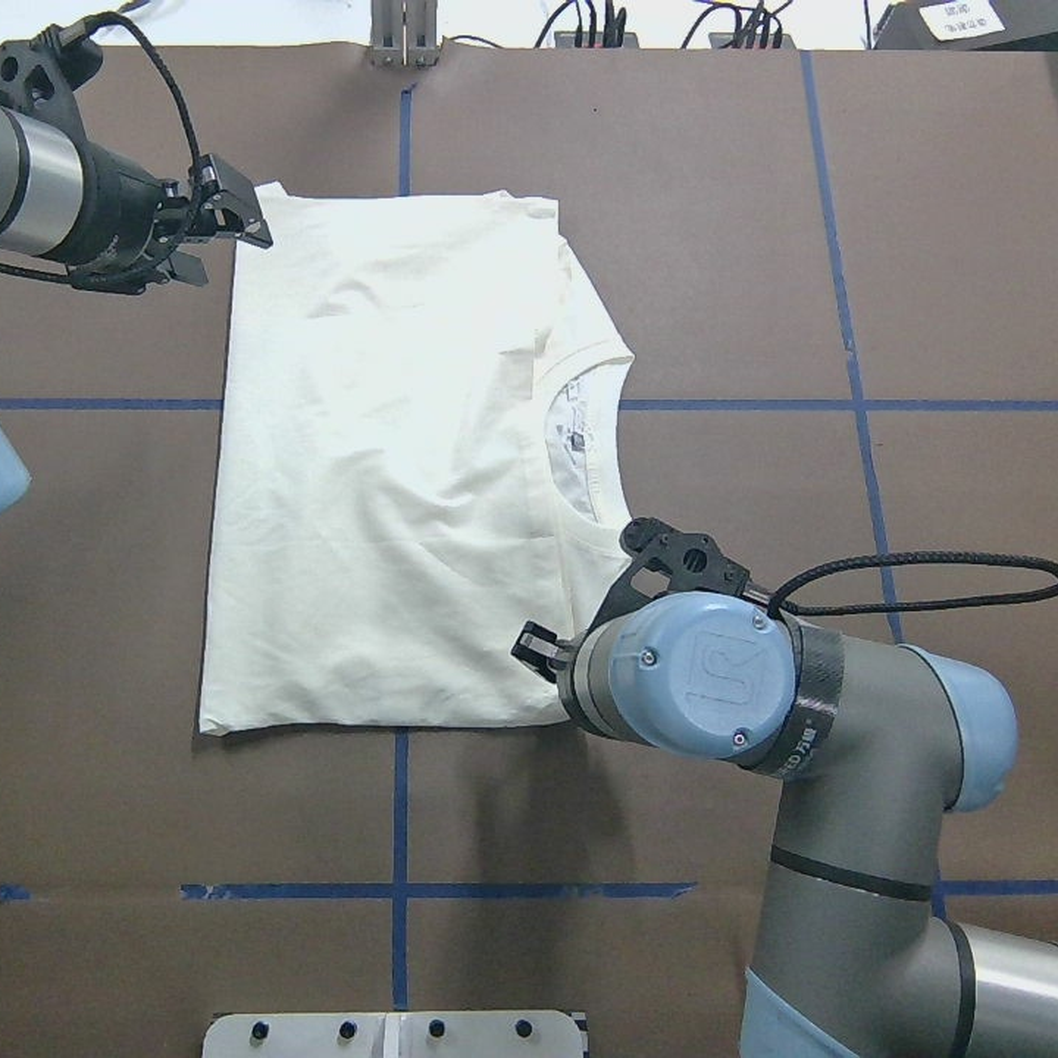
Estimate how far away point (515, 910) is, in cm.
75.3
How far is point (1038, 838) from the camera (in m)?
0.776
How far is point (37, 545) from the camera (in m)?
0.851
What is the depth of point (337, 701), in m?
0.794
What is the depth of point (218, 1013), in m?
0.721
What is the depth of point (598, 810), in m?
0.782
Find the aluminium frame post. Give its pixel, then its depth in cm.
(403, 33), 99.0 cm
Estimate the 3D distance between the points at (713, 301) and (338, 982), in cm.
65.5
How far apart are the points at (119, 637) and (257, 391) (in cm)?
23.6
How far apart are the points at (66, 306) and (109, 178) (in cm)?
35.1
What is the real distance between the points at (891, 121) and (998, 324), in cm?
24.2
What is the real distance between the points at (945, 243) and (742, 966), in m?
0.679
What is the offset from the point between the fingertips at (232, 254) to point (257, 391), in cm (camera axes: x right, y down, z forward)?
-0.1, 8.6, 11.9
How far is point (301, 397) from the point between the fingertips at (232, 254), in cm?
15.0
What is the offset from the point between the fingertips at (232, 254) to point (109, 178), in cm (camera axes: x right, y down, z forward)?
-4.3, -0.4, -15.5
